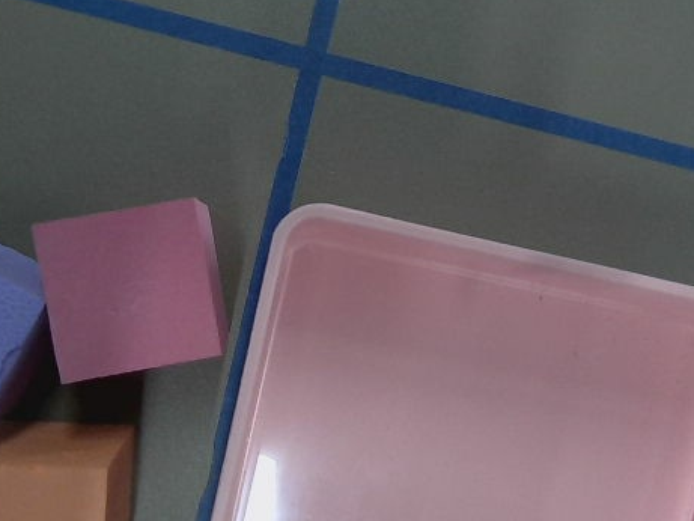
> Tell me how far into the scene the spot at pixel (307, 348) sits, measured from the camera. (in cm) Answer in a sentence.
The camera sees the spot at pixel (307, 348) at a depth of 31.3 cm.
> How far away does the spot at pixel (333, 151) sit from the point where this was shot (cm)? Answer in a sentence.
From the lens, the spot at pixel (333, 151) is about 31.2 cm away.
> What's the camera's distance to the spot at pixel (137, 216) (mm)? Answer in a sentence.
The spot at pixel (137, 216) lies at roughly 242 mm from the camera.
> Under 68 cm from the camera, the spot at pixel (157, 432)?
Yes
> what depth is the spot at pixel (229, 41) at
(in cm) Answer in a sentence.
The camera is separated from the spot at pixel (229, 41) by 30.4 cm.
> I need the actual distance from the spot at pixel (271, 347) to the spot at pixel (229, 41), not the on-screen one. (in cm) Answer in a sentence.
The distance from the spot at pixel (271, 347) to the spot at pixel (229, 41) is 13.6 cm.
